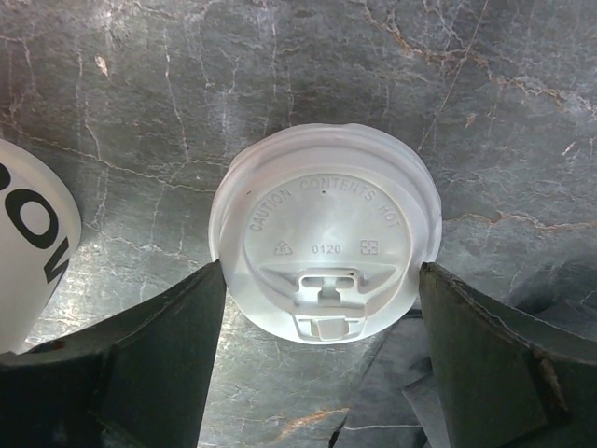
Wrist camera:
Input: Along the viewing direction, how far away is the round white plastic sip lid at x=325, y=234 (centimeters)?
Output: 14 cm
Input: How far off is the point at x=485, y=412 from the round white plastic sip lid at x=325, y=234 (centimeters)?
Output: 7 cm
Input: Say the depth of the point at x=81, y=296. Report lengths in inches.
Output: 7 in
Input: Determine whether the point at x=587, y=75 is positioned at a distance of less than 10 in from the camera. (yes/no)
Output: yes
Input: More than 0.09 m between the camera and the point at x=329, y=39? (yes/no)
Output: yes
